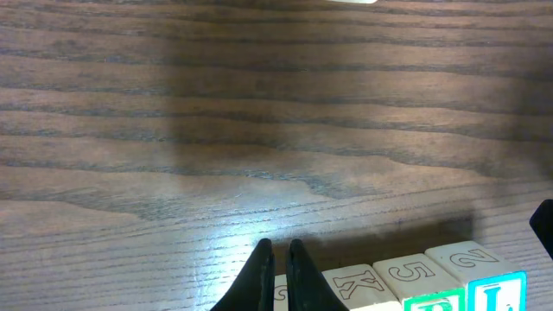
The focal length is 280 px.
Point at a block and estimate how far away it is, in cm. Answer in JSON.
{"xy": [427, 289], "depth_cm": 12.5}
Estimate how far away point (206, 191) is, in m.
0.13
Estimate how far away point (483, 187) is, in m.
0.15
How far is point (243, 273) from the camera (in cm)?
7.0
